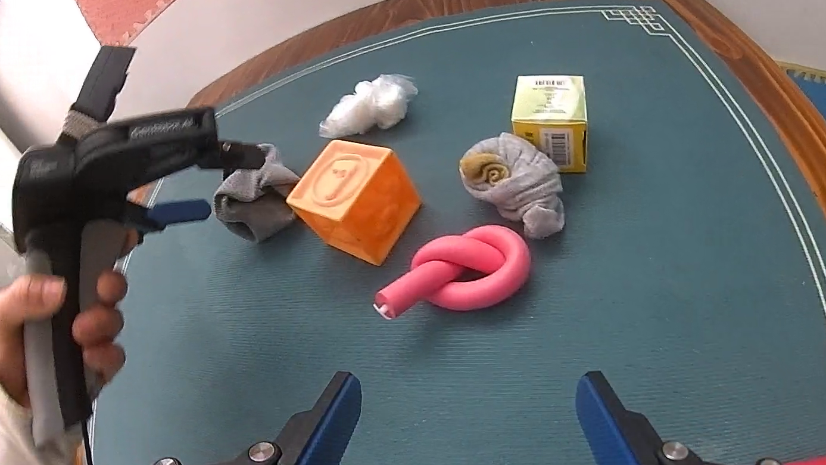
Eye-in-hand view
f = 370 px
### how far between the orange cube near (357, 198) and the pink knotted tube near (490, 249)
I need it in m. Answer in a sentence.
The distance separating the orange cube near (357, 198) and the pink knotted tube near (490, 249) is roughly 0.078 metres.

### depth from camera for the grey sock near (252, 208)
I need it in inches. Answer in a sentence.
Measured from the camera, the grey sock near (252, 208) is 9.4 inches away.

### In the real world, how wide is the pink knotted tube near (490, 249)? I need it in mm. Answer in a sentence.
To grasp the pink knotted tube near (490, 249), the gripper must open about 40 millimetres.

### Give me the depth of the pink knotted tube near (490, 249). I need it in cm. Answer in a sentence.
From where the picture was taken, the pink knotted tube near (490, 249) is about 19.3 centimetres away.

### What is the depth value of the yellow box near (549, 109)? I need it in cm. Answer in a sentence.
Measured from the camera, the yellow box near (549, 109) is 19.7 centimetres away.

